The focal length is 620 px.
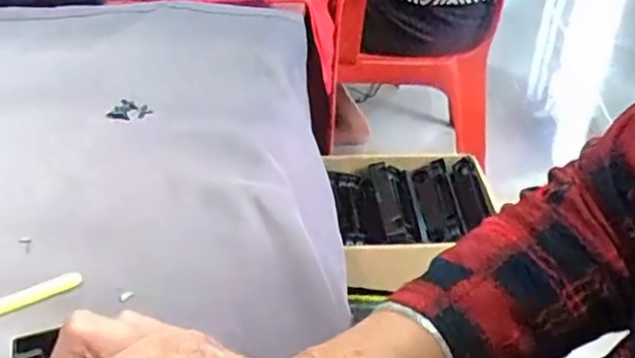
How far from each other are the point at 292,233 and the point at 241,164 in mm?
72

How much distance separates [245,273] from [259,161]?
0.362 ft

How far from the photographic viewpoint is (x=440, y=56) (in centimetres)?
112.5

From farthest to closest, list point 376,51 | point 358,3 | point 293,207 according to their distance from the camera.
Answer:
point 376,51, point 358,3, point 293,207

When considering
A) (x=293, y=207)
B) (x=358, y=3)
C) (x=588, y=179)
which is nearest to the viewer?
(x=588, y=179)

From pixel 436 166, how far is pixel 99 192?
753 millimetres

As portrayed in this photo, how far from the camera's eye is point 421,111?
1645mm

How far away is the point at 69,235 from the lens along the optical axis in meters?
0.395

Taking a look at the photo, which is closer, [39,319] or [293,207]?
[39,319]

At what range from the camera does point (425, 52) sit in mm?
1119

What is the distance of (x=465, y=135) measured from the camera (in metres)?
1.235

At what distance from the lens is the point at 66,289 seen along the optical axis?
362mm

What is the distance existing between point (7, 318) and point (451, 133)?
4.629ft

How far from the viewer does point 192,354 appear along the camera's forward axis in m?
0.242

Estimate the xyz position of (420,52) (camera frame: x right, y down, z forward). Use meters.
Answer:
(0.184, -0.227, 1.113)

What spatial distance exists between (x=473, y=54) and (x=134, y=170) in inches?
33.10

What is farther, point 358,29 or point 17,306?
point 358,29

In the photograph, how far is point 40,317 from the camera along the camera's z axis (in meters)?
0.348

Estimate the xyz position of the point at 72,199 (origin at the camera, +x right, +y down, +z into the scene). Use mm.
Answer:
(-172, 14, 424)

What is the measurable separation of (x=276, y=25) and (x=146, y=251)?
392 mm

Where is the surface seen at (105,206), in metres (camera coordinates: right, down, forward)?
(-0.143, 0.019, 0.411)

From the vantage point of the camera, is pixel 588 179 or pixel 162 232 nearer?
pixel 588 179

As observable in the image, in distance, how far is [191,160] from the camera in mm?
463
